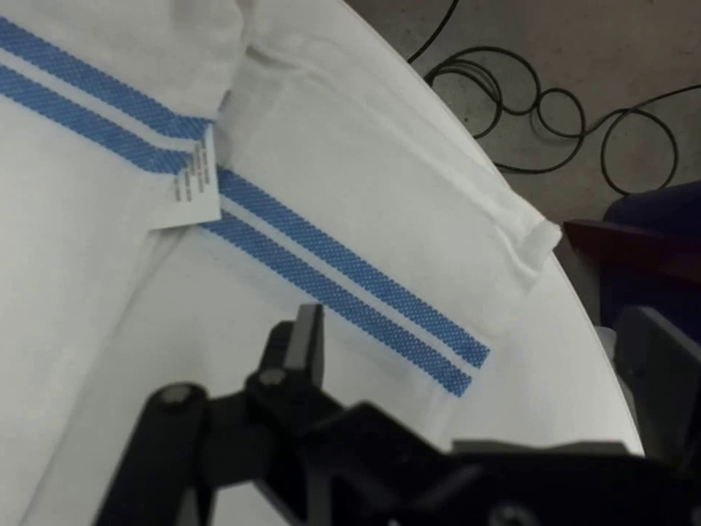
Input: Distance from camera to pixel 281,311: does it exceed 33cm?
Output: no
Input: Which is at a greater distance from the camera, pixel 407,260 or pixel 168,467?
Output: pixel 407,260
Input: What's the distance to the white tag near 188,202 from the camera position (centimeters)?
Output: 20.8
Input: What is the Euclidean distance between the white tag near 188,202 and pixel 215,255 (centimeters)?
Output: 2.3
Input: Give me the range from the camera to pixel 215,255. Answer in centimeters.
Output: 21.4
